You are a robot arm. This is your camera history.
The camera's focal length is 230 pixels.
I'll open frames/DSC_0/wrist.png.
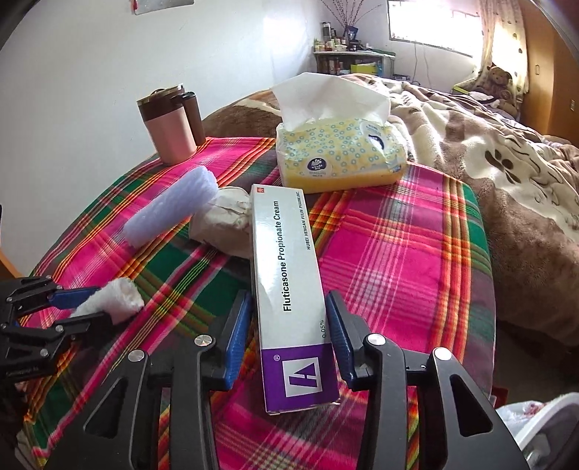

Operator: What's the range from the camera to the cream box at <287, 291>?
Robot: Approximately 0.112 m.
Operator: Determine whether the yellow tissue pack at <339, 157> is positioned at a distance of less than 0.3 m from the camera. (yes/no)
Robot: Yes.
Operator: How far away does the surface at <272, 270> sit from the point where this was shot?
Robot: Estimated at 0.118 m.
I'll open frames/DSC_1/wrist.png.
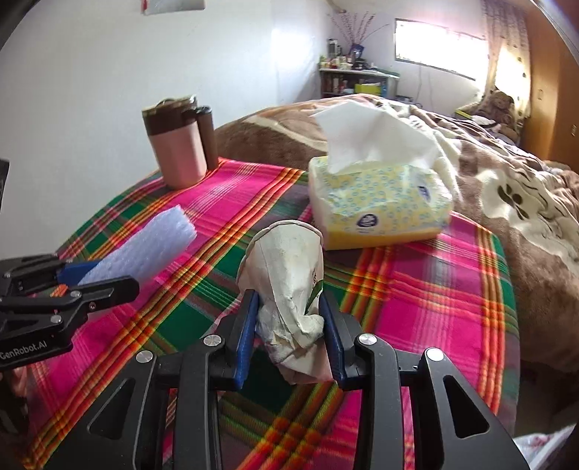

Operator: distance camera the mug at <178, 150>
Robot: I'd say 0.281 m.
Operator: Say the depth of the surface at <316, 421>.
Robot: Roughly 0.103 m from the viewpoint.
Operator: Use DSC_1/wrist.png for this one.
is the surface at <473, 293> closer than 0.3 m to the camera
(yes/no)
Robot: Yes.
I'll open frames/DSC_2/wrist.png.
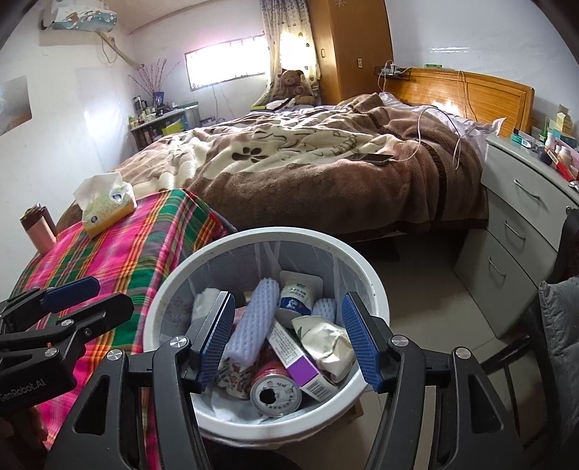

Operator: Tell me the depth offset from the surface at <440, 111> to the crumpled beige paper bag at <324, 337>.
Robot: Estimated -0.493 m.
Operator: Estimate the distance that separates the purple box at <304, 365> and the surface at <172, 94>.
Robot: approx 2.943 m
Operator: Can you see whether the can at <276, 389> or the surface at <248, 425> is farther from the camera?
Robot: The can at <276, 389> is farther.
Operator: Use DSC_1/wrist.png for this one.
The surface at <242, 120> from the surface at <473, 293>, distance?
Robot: Roughly 0.687 m in a straight line.
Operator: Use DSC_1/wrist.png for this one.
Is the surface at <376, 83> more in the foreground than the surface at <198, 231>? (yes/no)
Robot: No.
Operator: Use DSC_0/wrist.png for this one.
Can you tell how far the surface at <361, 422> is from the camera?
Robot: Its depth is about 0.089 m.
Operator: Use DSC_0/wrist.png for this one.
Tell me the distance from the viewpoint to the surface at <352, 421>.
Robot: 0.090 m or so.
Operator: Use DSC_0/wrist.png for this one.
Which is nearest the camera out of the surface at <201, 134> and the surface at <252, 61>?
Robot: The surface at <201, 134> is in front.
